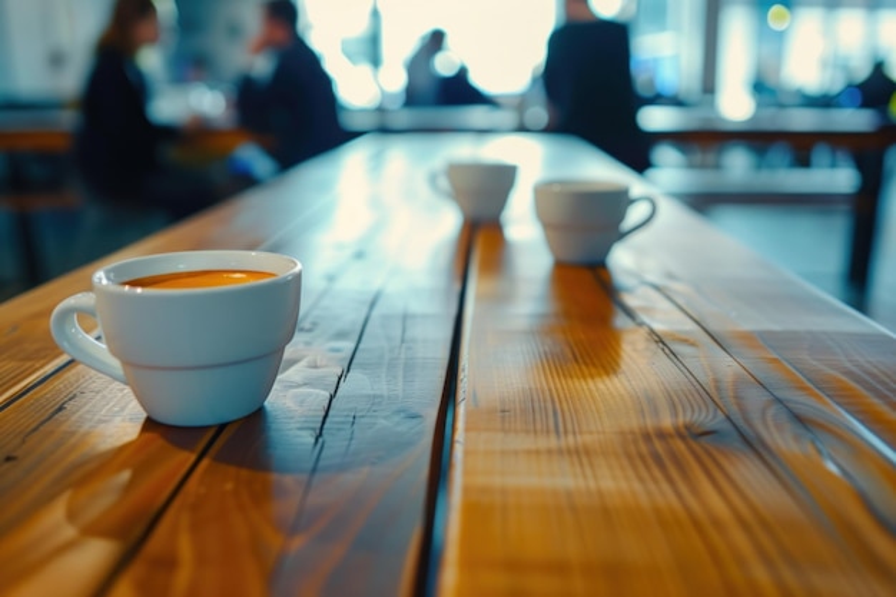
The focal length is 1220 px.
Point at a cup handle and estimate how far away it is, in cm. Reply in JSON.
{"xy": [80, 338], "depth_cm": 59.7}
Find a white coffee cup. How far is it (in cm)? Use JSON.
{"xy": [188, 334], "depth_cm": 55.4}
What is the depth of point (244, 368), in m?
0.571
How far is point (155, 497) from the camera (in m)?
0.517
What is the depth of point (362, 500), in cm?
51.2
